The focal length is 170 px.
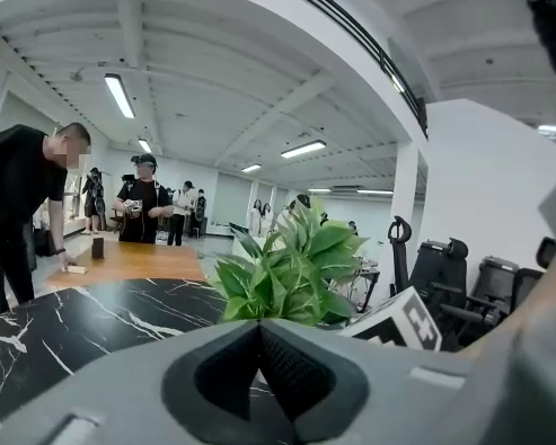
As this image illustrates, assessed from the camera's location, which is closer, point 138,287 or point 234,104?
point 138,287

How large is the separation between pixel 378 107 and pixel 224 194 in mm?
4541

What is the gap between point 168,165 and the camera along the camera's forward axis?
435.3cm

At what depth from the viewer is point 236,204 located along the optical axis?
528.6 cm

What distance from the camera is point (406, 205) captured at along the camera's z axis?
6.799ft

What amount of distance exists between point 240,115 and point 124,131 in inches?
127.50

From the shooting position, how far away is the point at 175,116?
2.697m

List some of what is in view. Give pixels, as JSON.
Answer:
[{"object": "plant", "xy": [293, 275]}]

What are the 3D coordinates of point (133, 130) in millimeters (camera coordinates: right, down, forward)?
(-3464, -2411, 3111)

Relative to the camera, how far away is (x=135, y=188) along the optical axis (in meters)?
1.312

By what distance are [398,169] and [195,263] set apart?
2822 mm

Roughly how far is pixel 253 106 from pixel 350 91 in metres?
1.417

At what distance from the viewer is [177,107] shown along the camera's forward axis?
2409 mm

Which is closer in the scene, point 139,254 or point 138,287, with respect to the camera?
point 138,287

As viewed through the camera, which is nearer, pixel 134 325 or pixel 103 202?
pixel 134 325

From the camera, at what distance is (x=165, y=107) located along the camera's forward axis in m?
2.366

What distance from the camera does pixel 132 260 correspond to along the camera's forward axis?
100.9cm

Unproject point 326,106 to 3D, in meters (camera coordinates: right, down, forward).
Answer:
(0.703, -1.641, 2.169)
